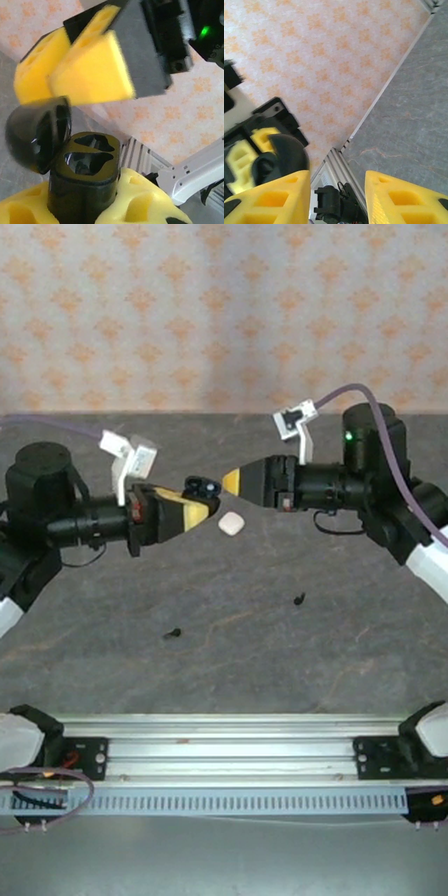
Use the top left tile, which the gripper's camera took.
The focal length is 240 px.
> Need the closer of the spot at pixel (199,159) and the black charging case near (86,164) to the camera.
In this photo, of the spot at pixel (199,159) and the black charging case near (86,164), the one closer to the camera is the black charging case near (86,164).
> Say the depth of the spot at pixel (104,56).
The spot at pixel (104,56) appears at a camera distance of 0.11 m.
> Estimate how far the black charging case near (86,164) lies from the spot at pixel (199,159) in the physical scene.
The spot at pixel (199,159) and the black charging case near (86,164) are 0.44 m apart.
